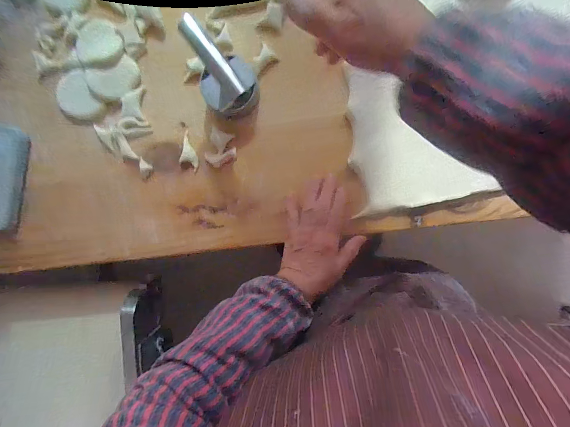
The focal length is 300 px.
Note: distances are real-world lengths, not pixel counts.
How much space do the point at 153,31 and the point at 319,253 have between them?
0.41 metres

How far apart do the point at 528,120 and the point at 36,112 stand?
2.139 ft

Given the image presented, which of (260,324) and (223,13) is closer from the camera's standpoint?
(260,324)

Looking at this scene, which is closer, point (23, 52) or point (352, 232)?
point (352, 232)

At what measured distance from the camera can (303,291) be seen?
390 millimetres

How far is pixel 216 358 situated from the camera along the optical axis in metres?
0.31

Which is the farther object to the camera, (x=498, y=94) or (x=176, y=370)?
(x=176, y=370)

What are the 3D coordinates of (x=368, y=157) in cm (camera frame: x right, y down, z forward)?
(12.0, -8.0, 42.8)

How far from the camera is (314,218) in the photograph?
41.8cm

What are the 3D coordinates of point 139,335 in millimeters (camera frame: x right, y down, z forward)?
(-266, 224, 546)

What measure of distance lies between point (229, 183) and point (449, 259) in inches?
16.86

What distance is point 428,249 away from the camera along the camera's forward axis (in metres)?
0.57

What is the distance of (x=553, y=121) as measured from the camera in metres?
0.17

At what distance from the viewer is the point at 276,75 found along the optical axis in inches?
16.90

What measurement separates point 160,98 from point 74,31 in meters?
0.17

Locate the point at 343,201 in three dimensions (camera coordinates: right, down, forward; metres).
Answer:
(0.085, -0.018, 0.433)

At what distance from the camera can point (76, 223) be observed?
1.602ft

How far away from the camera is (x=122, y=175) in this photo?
46.4 centimetres

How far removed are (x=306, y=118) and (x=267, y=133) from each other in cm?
6.2

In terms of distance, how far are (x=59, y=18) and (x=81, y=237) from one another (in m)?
0.35

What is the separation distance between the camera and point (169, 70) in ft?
1.48

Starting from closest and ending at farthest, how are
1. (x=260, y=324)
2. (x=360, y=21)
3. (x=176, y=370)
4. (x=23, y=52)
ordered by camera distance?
(x=360, y=21), (x=176, y=370), (x=260, y=324), (x=23, y=52)

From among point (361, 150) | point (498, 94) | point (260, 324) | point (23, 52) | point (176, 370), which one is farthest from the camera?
point (23, 52)
